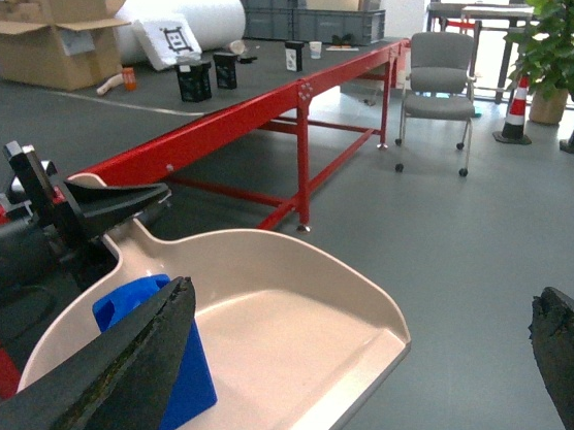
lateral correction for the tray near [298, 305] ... left
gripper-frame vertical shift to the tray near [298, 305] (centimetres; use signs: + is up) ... -17
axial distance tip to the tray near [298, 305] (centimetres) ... 17
